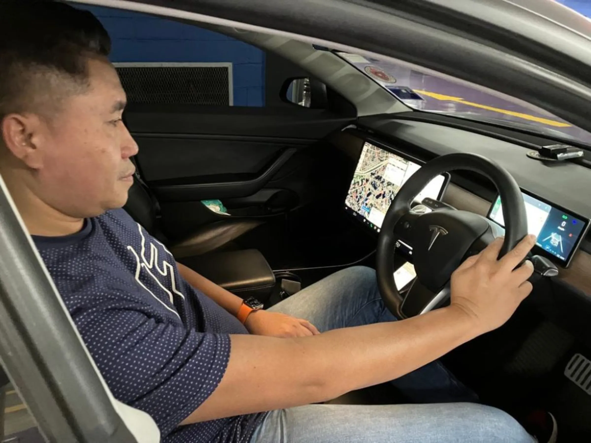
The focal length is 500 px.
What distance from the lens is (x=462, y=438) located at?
0.99m

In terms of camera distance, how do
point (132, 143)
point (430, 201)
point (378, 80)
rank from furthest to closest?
1. point (378, 80)
2. point (430, 201)
3. point (132, 143)

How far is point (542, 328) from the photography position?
1451 millimetres

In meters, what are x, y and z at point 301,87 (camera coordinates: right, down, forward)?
(0.03, -0.62, 2.34)

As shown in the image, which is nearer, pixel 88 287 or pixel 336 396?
pixel 88 287

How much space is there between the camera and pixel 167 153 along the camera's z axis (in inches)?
82.8

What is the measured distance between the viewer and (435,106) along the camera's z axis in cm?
234

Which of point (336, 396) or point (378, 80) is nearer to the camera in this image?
point (336, 396)

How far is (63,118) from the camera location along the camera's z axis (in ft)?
2.32

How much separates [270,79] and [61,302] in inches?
109

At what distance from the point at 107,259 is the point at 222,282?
681mm

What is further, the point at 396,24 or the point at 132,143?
the point at 132,143

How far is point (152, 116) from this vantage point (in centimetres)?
206

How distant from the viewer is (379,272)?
1196 millimetres

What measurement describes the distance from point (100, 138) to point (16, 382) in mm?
402

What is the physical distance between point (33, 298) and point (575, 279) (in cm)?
106

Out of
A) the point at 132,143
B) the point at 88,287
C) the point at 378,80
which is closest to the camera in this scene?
the point at 88,287

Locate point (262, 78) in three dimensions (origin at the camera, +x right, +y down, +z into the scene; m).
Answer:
(-0.23, -1.00, 3.51)

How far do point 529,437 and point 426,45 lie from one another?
36.2 inches

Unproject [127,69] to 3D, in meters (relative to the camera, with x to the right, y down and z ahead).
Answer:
(-1.06, -0.96, 3.16)

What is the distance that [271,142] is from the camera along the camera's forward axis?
2.21 metres

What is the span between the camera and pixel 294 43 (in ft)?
6.52

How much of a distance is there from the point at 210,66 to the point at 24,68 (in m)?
2.86
